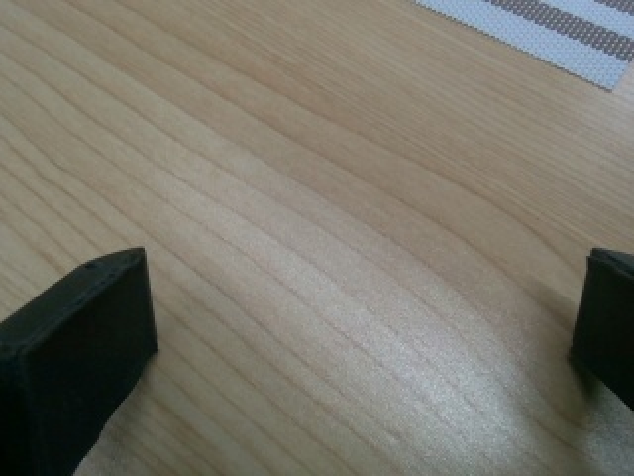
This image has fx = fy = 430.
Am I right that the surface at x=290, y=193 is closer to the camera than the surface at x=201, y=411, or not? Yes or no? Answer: No
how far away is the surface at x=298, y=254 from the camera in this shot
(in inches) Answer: Approx. 4.3 inches
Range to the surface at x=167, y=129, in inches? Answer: Approx. 5.0 inches
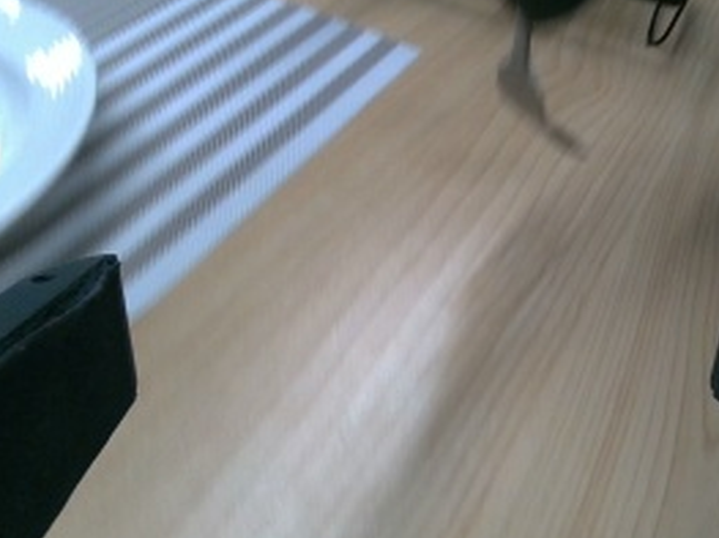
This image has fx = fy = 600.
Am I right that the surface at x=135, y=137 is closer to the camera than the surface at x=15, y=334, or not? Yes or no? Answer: No
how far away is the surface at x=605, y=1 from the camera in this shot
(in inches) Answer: Approx. 13.9 inches
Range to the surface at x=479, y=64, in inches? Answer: Approx. 12.3 inches
